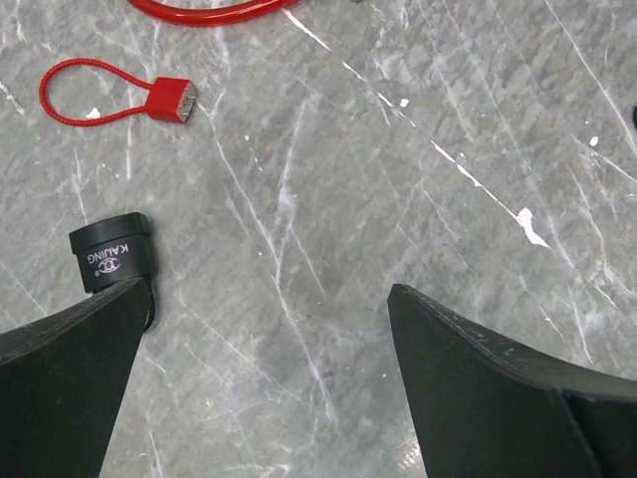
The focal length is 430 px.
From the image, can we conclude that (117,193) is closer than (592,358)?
No

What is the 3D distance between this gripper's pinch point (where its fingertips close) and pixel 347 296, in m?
0.176

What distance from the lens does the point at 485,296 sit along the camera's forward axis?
12.46 inches

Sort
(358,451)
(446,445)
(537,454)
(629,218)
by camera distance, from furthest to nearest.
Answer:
(629,218) > (358,451) > (446,445) > (537,454)

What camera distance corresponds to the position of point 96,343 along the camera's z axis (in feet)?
0.352

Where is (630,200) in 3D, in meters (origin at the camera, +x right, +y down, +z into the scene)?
(0.225, -0.028, 0.328)

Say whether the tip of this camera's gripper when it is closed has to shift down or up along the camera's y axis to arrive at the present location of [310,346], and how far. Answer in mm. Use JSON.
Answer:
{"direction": "down", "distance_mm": 59}

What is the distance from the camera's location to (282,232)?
1.078 feet

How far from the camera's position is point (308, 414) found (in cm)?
30.3

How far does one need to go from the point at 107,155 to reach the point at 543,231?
1.131 ft

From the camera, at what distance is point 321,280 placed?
321mm

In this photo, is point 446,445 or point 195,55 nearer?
point 446,445

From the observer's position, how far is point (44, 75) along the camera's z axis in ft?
1.184

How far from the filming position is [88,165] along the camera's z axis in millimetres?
343

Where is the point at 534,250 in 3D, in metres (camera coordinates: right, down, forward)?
(0.155, 0.008, 0.322)

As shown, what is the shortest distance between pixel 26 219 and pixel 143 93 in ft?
0.472

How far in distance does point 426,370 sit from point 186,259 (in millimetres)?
249

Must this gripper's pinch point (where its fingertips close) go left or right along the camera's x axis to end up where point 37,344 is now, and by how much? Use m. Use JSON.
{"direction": "left", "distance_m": 0.039}

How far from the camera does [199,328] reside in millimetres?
316

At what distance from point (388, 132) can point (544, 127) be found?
117mm

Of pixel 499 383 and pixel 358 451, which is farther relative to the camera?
pixel 358 451

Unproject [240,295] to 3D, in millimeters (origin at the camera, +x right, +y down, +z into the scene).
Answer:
(-59, 42, 320)

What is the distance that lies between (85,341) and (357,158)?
26.8cm

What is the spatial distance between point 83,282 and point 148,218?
0.225ft

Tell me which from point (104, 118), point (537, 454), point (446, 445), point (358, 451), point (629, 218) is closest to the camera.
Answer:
point (537, 454)

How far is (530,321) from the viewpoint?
1.026 ft

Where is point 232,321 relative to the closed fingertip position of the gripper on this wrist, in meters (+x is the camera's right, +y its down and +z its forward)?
(-0.046, 0.043, 0.168)
